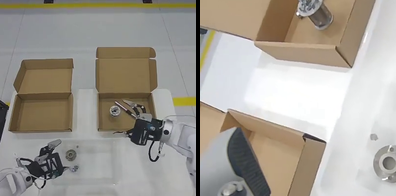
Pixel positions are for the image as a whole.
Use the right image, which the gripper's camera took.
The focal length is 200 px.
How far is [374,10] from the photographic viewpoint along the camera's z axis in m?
0.381

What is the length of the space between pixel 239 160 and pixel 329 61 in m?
0.309

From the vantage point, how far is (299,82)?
16.52 inches

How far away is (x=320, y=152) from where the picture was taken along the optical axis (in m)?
0.331

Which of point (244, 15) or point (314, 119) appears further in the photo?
point (244, 15)

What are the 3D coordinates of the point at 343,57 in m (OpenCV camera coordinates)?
(0.076, -0.068, 0.339)

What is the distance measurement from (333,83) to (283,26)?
0.195 m

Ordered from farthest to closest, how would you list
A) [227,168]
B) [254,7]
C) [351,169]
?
[254,7] → [351,169] → [227,168]

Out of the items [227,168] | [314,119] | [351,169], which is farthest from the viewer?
[314,119]

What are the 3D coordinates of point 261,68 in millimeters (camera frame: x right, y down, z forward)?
(-88, -69, 510)

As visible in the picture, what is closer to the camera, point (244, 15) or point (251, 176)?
point (251, 176)

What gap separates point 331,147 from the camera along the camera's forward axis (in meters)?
0.331

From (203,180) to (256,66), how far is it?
1.499 feet

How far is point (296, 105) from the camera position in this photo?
1.328ft

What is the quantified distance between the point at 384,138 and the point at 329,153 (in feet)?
0.319

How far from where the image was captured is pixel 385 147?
27.6 centimetres

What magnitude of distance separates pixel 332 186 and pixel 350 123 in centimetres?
11.1

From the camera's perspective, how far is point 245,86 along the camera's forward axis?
533 millimetres

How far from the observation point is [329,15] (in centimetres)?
41.2

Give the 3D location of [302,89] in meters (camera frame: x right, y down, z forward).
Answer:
(0.010, -0.017, 0.410)

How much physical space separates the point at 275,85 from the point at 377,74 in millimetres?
224

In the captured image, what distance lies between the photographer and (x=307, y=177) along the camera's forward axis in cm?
31.7

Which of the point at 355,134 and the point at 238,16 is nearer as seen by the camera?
the point at 355,134
